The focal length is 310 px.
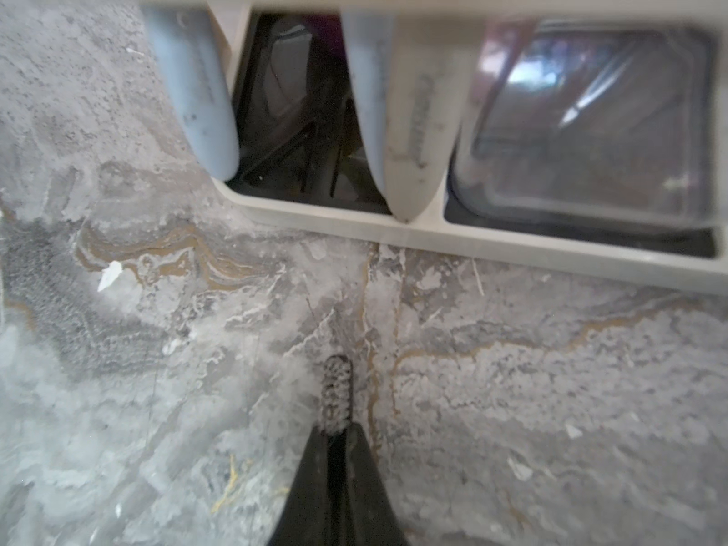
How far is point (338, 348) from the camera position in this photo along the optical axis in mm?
107

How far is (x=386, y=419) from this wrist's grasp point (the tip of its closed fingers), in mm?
17

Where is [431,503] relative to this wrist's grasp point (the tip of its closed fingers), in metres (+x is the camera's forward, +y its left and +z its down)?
(0.003, -0.028, 0.018)

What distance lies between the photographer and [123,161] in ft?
0.399

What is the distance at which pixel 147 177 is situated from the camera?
0.120 meters

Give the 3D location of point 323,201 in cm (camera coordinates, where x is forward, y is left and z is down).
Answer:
(9.8, 1.4, -2.2)

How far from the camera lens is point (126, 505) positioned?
10.3 centimetres

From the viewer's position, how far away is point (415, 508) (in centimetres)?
9.9

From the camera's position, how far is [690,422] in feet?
0.325

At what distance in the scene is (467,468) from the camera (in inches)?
3.92

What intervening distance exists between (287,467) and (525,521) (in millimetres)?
75

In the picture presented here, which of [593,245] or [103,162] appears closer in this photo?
[593,245]

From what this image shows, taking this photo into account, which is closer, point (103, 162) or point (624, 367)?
point (624, 367)

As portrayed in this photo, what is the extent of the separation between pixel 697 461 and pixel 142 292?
0.621 ft

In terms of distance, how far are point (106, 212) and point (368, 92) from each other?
122 millimetres

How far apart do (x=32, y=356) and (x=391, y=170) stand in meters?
0.155

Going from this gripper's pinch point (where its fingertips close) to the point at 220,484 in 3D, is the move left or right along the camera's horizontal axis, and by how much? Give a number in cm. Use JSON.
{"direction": "left", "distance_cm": 4.2}

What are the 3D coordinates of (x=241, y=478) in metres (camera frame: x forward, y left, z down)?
(0.103, 0.043, 0.066)

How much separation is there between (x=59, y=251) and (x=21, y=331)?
0.110 ft

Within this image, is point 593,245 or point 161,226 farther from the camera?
point 161,226

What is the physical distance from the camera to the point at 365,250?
0.364 ft

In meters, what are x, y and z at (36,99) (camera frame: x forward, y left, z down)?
(0.129, 0.153, -0.076)

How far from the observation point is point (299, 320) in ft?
0.357

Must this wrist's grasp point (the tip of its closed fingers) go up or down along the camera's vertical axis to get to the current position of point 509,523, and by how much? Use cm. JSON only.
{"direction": "down", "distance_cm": 2.1}
